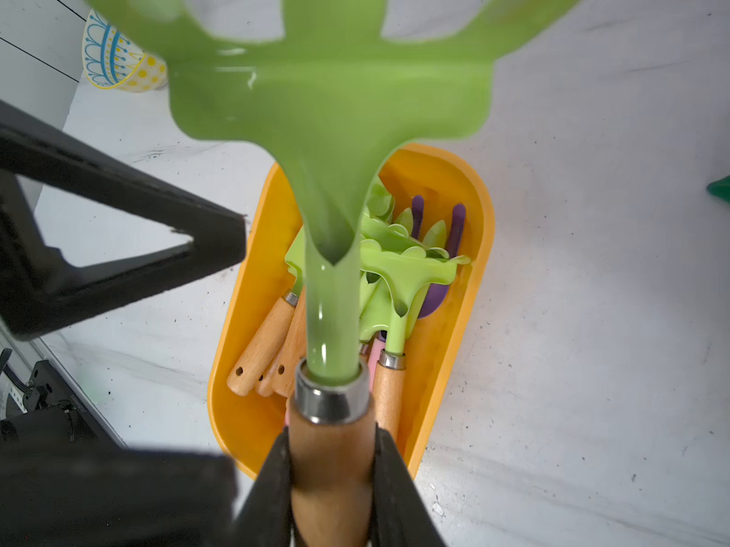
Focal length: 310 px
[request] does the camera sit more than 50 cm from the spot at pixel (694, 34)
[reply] no
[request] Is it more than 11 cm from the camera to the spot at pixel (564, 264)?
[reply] yes
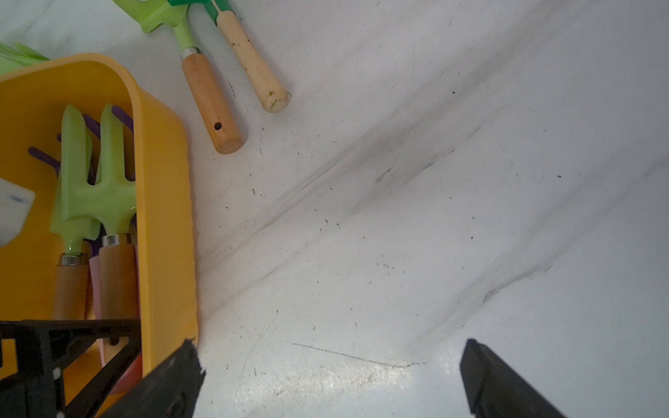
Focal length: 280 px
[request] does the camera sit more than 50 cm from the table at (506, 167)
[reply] no
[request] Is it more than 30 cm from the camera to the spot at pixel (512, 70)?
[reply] no
